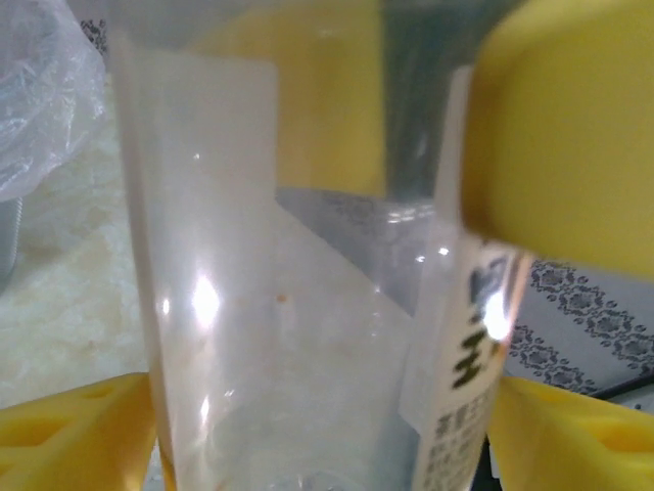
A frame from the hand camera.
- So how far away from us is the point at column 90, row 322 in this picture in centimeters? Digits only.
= 44.5
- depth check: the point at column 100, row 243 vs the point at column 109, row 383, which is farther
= point at column 100, row 243
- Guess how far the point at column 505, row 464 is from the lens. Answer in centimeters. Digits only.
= 8.5
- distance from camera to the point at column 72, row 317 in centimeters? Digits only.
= 43.8
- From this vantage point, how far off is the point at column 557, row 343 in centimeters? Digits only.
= 68.5
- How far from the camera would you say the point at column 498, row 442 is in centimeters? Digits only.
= 8.9
